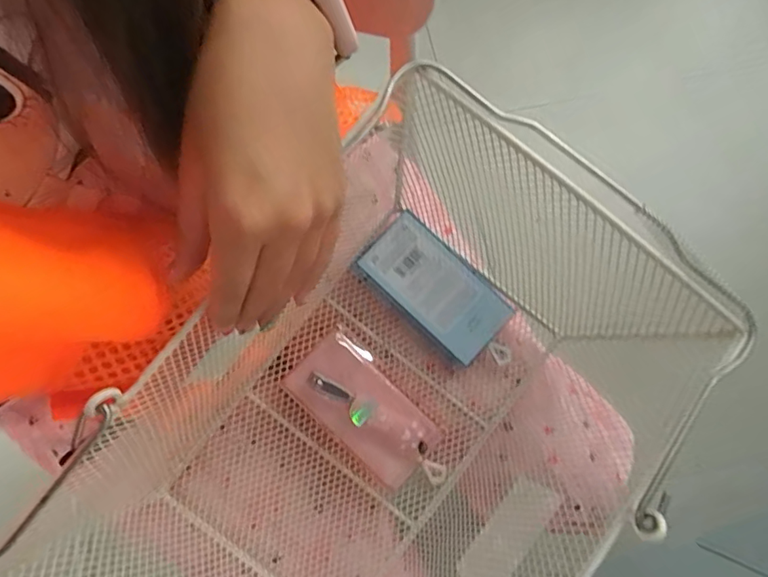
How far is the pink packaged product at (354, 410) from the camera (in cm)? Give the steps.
Edges: (308, 354), (442, 483)
True size ≈ 14.6 cm
Size in the image = √((442 - 308)² + (483 - 354)²) = 186 px
Focal length ≈ 500 px
Distance = focal length · true size / size in the image = 500 · 14.6 / 186 = 39.2 cm
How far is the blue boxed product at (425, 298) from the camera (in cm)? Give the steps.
Edges: (377, 237), (491, 341)
True size ≈ 12.5 cm
Size in the image = √((491 - 377)² + (341 - 237)²) = 154 px
Distance = focal length · true size / size in the image = 500 · 12.5 / 154 = 40.6 cm
